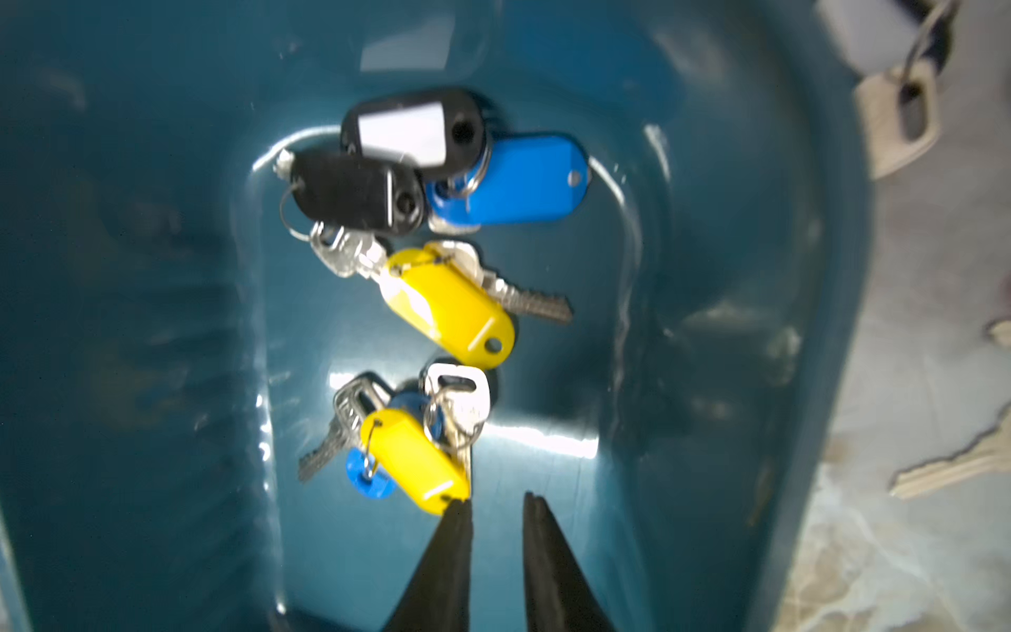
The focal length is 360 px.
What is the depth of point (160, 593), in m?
0.11
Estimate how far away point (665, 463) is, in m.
0.09
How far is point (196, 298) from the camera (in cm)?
11.5
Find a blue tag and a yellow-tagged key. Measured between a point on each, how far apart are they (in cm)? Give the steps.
Blue tag: at (531, 187), depth ≈ 10.4 cm
Yellow-tagged key: at (419, 466), depth ≈ 12.4 cm
Gap across the image ≈ 9.2 cm
Depth gap = 12.4 - 10.4 = 2.0 cm
Total distance = sqrt(gap across the image^2 + depth gap^2) = sqrt(9.2^2 + 2.0^2) = 9.4 cm
